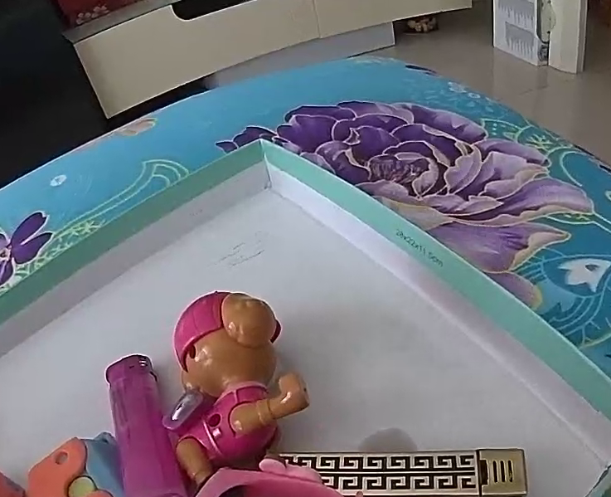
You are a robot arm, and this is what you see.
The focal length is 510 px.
Q1. Depth to pixel (276, 299), please. (Unit: cm)
A1. 22.6 cm.

Q2. Estimate the distance from the camera to the gold patterned bar seen at (407, 481). (Unit: cm)
A2. 13.6 cm.

Q3. From where this photo was taken, how far away is the pink toy dog seen at (225, 385), in cm?
A3. 16.4 cm.

Q4. what is distance of the purple lighter seen at (143, 436) to the camera
(Unit: cm)
A4. 15.7 cm.

Q5. Give the 3D distance separating the gold patterned bar seen at (407, 481) and the purple lighter seen at (143, 436). (Unit: cm)
A5. 8.9 cm.

